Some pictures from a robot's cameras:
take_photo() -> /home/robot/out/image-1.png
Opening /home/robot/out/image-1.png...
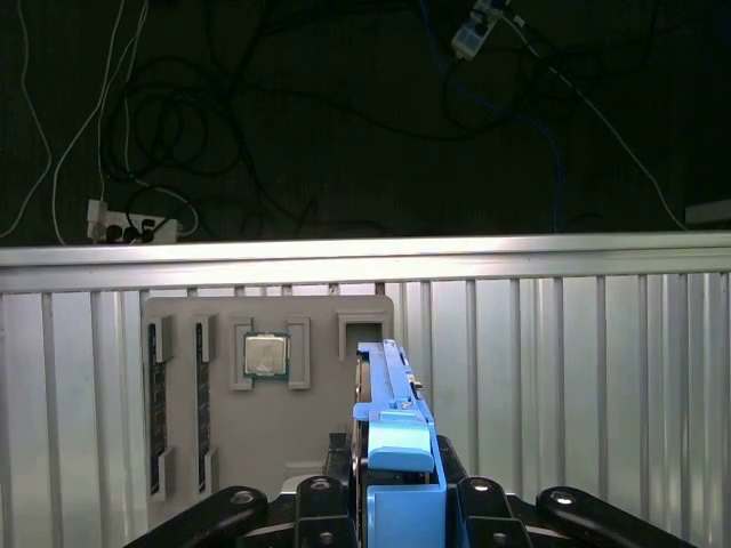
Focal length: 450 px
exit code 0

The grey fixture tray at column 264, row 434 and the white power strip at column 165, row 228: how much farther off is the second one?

0.811 meters

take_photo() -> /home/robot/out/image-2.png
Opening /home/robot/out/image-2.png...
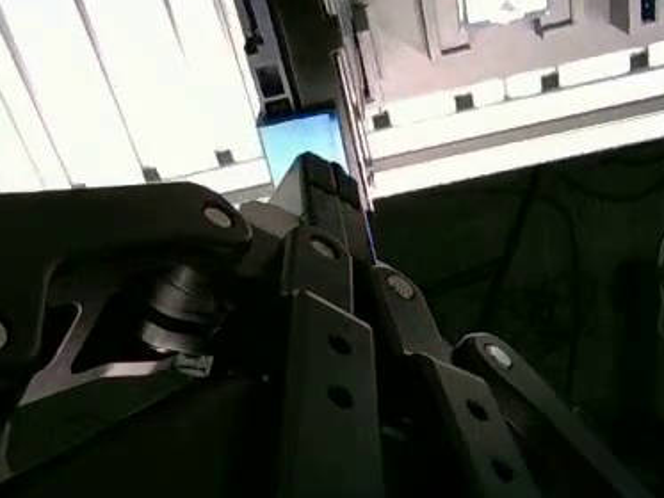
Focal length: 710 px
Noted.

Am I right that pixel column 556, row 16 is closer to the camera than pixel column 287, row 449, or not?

no

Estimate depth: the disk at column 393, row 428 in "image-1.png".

0.124 meters

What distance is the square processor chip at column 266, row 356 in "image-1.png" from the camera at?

0.367 meters

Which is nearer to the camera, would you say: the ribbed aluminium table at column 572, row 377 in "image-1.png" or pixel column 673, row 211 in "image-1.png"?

the ribbed aluminium table at column 572, row 377 in "image-1.png"

